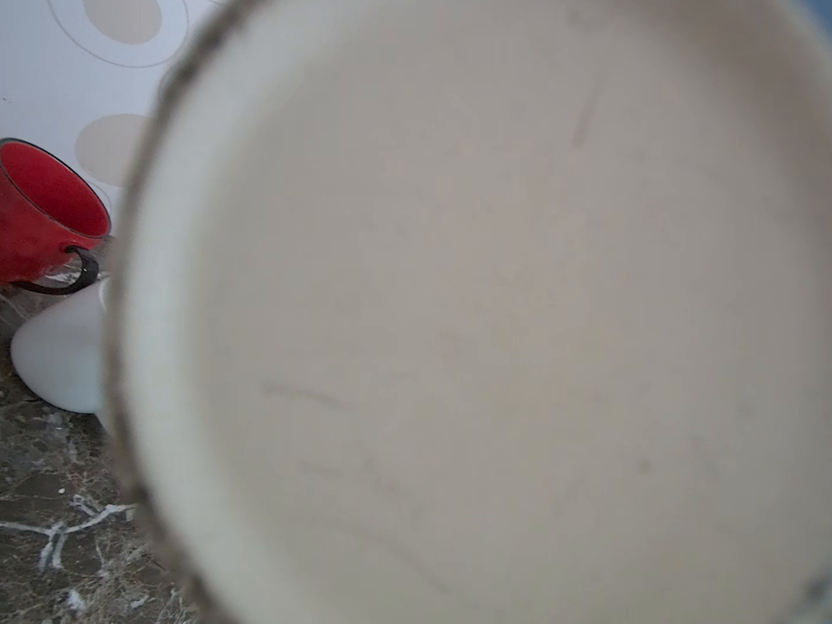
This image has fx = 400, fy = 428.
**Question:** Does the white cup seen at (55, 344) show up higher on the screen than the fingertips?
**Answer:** Yes.

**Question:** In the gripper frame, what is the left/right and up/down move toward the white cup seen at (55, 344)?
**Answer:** Left by 31.0 cm, down by 5.5 cm.

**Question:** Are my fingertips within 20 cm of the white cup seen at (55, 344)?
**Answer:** No.

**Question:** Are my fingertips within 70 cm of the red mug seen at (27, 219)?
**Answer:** Yes.

